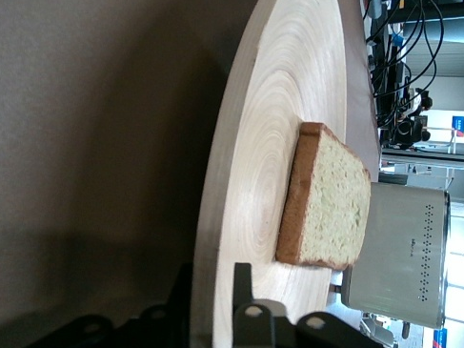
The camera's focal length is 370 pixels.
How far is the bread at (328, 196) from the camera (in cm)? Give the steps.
Real size ≈ 10.3 cm
Endpoints: (316, 264), (339, 141)
Size in pixels = √((339 − 316)² + (264 − 141)²) = 125 px
Depth = focal length × real size / size in pixels = 370 × 10.3 / 125 = 30.5 cm
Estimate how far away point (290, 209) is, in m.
0.271
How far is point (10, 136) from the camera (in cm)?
10.8
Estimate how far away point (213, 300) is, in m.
0.117
